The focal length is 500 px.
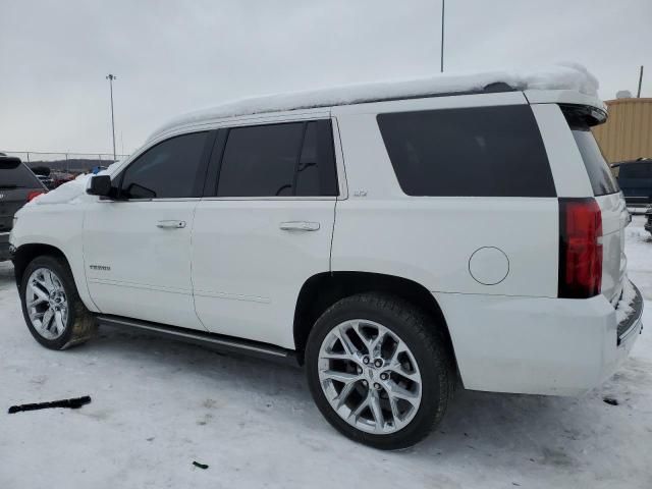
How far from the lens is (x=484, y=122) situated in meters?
2.51

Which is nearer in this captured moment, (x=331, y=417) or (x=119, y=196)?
(x=331, y=417)

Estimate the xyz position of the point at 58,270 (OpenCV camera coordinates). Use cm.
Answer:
(-223, 22, 420)

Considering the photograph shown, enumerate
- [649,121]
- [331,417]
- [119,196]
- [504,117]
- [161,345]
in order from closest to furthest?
[504,117], [331,417], [119,196], [161,345], [649,121]

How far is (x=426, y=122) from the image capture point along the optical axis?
268cm

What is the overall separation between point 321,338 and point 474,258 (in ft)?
3.26

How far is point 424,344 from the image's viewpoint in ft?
8.46

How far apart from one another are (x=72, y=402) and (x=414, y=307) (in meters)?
2.33

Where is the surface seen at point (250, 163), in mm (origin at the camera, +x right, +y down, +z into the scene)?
(-495, -528, 3289)

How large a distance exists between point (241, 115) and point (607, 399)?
311 cm

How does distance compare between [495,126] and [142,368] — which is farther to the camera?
[142,368]

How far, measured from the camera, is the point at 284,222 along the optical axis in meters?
2.97

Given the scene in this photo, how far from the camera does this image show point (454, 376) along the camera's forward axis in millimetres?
2725

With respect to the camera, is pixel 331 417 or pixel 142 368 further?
pixel 142 368

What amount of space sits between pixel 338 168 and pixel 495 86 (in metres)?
0.93

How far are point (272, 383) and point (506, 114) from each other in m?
2.44

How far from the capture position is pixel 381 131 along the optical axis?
2.81 m

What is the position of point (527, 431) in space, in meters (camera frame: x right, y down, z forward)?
(1.21, 1.12, 3.03)

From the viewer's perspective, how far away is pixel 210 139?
3.49 metres

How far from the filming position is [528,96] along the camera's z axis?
2430 mm

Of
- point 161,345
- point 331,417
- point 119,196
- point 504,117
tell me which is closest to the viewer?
point 504,117

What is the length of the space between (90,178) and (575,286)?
11.0 feet

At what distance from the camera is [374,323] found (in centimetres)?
273
